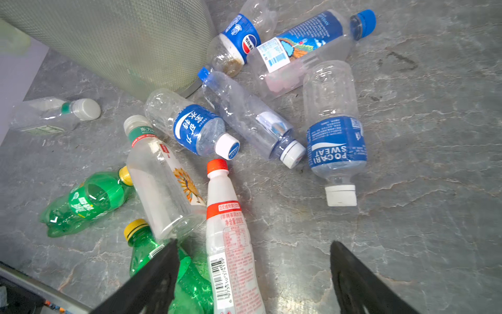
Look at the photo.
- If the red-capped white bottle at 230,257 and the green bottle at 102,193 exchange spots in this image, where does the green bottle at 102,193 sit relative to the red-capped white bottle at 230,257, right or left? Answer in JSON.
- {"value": "right"}
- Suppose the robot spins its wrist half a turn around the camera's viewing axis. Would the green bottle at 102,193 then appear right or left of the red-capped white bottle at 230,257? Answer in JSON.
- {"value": "right"}
